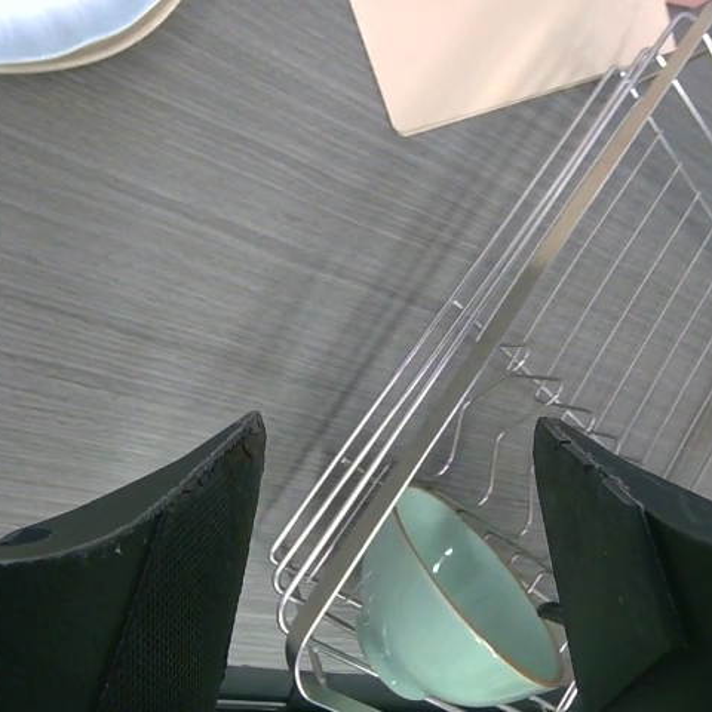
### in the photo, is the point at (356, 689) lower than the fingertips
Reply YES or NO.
YES

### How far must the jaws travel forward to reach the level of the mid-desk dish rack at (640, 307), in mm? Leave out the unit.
232

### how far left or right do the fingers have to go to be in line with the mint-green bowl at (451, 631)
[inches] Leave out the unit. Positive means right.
0.7

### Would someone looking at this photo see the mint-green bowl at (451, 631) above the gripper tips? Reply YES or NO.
NO

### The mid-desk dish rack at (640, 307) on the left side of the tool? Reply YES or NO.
NO

